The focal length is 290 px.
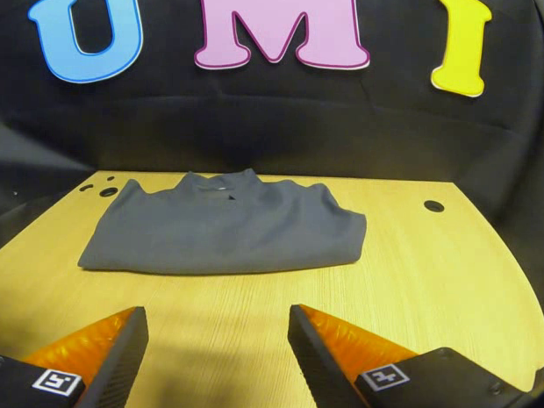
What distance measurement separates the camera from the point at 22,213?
70.3 cm

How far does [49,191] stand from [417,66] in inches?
44.70

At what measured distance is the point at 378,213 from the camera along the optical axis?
0.616m

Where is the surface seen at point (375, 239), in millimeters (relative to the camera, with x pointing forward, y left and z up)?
(533, -208, -81)

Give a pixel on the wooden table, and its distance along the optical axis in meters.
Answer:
(217, 361), 0.293 meters

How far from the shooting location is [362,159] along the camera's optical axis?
27.97 inches

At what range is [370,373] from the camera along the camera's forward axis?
0.081 metres

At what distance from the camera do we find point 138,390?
0.235 m

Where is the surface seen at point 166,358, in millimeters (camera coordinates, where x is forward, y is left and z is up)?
(285, 119, -222)

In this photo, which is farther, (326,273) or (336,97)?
(336,97)

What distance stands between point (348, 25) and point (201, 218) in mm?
555

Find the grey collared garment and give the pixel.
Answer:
(225, 236)

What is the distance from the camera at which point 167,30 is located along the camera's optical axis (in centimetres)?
44.5

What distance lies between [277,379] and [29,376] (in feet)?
0.958

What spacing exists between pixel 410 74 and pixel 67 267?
2.793ft

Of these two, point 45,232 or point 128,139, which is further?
point 128,139

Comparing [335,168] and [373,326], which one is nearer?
[373,326]

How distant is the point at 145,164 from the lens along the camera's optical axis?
0.741 metres

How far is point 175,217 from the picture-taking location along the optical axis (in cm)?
56.5
